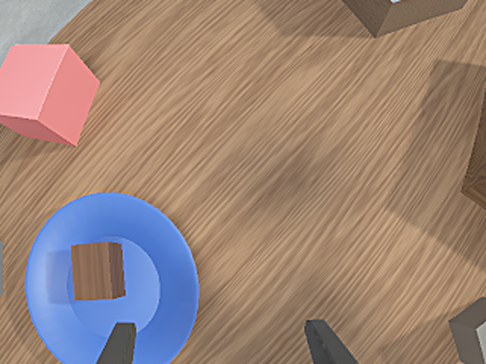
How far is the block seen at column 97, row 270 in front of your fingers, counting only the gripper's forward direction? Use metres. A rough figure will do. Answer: Still 0.11 metres.
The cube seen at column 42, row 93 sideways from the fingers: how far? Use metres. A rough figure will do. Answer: That's 0.12 metres left.
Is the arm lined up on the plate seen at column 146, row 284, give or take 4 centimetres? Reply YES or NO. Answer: NO
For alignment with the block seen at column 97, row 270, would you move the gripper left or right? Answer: Left.
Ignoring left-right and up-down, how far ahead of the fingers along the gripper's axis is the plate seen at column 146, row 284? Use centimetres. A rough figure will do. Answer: Still 12 centimetres.
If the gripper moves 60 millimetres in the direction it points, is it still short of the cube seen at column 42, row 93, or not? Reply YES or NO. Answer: YES
